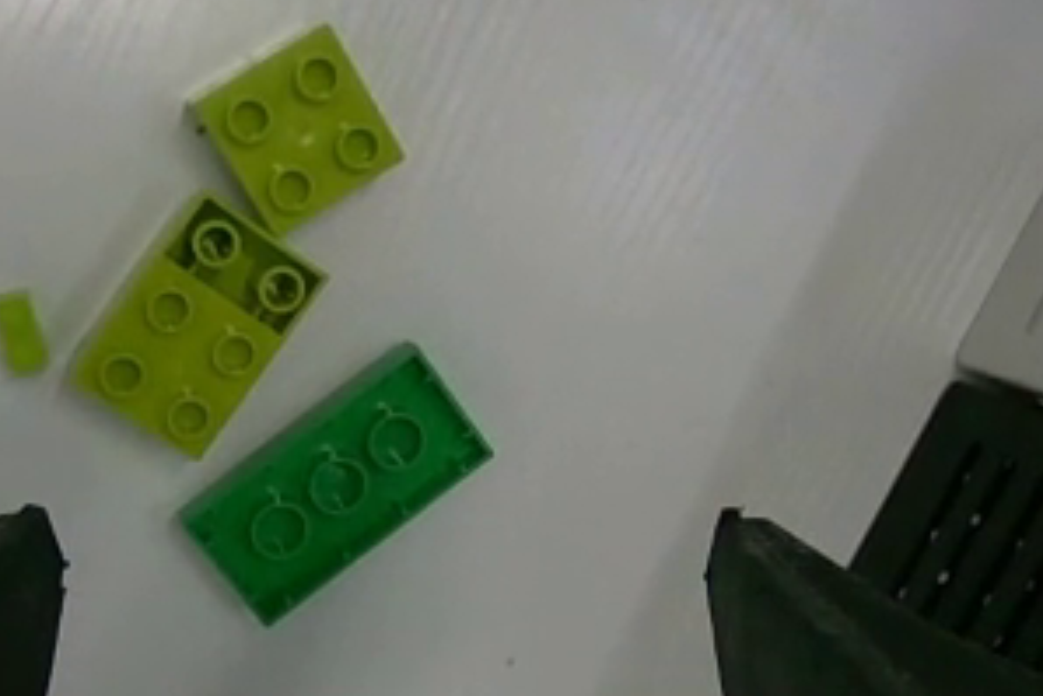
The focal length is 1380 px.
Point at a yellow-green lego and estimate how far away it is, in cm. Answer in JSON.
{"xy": [173, 358], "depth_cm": 27.8}
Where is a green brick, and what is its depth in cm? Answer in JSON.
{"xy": [383, 445], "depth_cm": 30.4}
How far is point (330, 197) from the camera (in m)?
0.279
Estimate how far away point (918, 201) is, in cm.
33.4
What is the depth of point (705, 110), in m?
0.315
